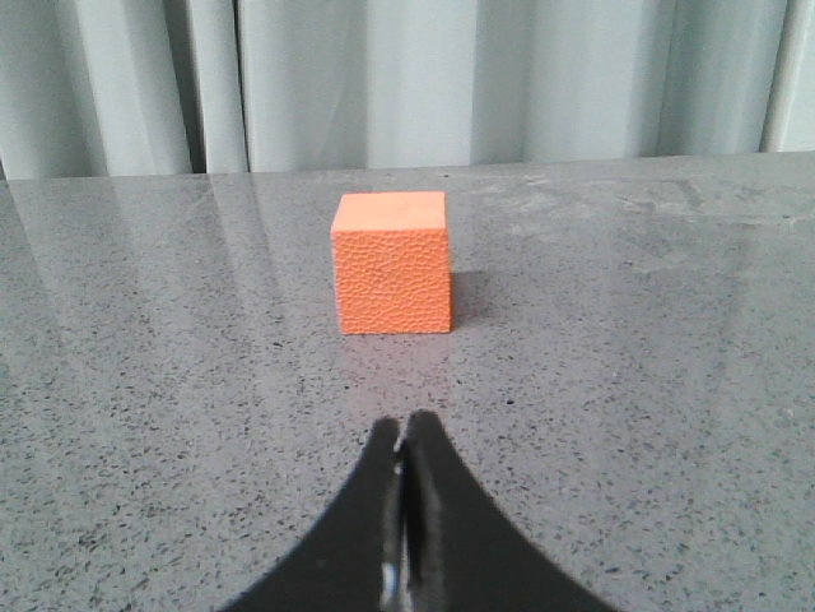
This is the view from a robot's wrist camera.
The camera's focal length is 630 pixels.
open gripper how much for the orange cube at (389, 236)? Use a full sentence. In reality, the orange cube at (389, 236) is 6cm wide.
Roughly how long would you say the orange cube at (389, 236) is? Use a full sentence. The physical length of the orange cube at (389, 236) comes to roughly 8cm.
